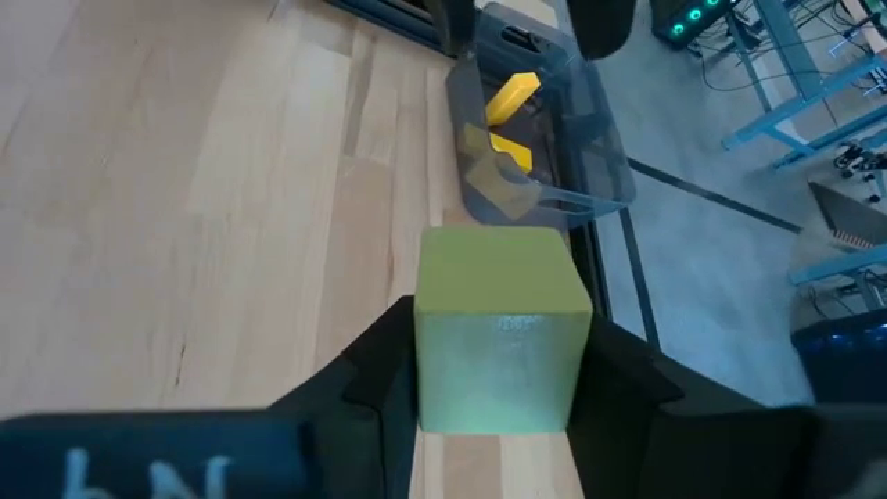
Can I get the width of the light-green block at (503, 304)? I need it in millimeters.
31 millimeters
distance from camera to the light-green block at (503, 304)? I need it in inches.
3.1 inches
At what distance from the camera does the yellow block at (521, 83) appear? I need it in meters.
0.419 meters
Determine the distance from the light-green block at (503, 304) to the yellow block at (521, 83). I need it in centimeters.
38.3 centimeters
